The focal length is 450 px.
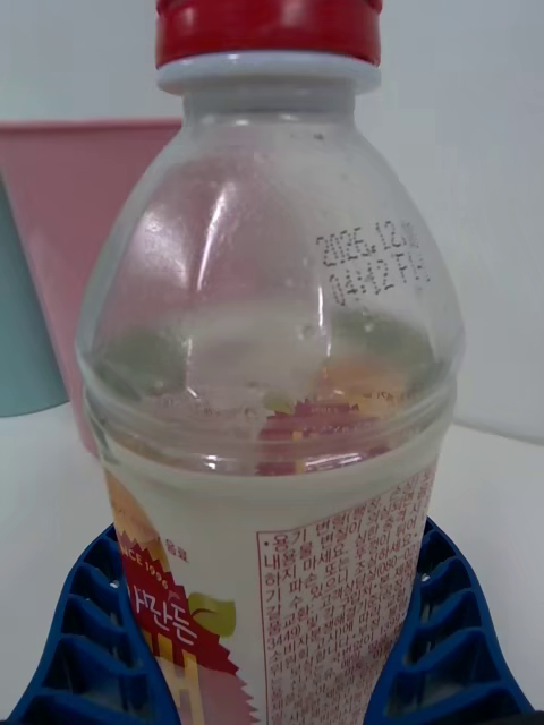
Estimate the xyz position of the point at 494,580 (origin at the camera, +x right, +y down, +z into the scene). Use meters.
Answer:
(0.125, 0.118, 0.243)

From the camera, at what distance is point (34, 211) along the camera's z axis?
243 mm

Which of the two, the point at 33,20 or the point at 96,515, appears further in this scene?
the point at 33,20

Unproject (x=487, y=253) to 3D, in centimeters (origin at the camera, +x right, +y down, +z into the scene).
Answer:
(15.1, -7.8, 30.4)

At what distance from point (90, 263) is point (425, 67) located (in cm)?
23.7

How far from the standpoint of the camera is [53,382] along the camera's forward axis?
1.281ft

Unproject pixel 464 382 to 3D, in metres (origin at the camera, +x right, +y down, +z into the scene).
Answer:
(0.155, 0.013, 0.351)

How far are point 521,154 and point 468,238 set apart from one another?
0.057 meters

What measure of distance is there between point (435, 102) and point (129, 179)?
7.83 inches

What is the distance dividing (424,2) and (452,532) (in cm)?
31.9

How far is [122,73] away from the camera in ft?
1.200

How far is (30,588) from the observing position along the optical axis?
0.809 feet

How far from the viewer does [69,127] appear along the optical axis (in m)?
0.212

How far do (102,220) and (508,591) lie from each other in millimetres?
295

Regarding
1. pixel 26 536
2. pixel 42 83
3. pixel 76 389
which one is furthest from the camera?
pixel 42 83

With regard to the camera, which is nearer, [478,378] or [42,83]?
[478,378]

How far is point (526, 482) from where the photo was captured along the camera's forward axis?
0.310 meters

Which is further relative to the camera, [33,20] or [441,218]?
[33,20]

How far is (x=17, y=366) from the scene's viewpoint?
369 mm

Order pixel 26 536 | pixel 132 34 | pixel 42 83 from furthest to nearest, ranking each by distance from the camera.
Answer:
pixel 42 83 → pixel 132 34 → pixel 26 536

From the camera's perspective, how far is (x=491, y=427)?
35.6 centimetres

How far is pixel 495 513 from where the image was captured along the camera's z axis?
285 mm
